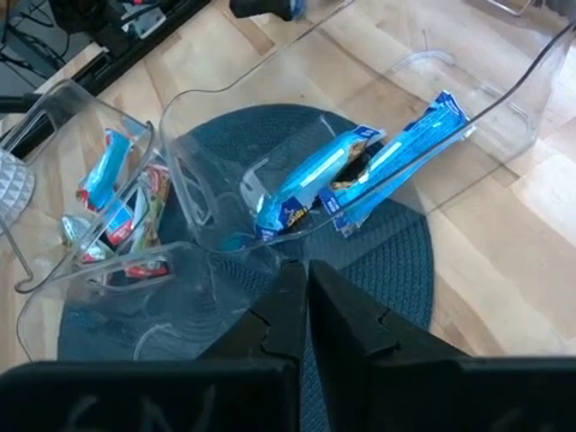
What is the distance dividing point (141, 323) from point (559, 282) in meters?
0.330

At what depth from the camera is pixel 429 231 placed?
0.945 ft

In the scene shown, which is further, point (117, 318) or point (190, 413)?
point (117, 318)

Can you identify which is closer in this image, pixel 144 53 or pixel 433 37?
pixel 433 37

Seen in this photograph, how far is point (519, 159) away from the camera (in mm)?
286

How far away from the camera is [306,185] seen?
32.0 centimetres

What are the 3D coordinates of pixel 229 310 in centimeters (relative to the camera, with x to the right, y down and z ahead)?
(-4.8, 7.8, 32.2)

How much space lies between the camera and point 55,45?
61.64 inches

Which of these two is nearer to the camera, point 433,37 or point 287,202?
point 287,202

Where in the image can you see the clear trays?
(519, 89)

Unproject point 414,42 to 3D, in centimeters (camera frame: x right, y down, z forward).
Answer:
(12.2, -16.8, 38.1)

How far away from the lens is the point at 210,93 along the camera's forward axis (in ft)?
1.590

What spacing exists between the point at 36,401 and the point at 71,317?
17.22 inches

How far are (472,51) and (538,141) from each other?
0.364ft

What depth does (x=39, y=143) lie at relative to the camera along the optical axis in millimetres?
626

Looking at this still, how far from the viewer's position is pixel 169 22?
59.4 cm

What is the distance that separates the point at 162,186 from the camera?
0.408 meters

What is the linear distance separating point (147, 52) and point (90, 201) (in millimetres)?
309
